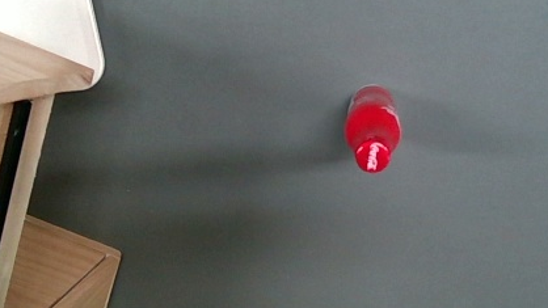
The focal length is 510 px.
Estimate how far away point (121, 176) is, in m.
0.627
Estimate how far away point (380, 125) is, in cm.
43.4
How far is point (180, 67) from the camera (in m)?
0.581
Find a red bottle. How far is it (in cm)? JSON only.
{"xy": [372, 126], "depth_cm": 43.0}
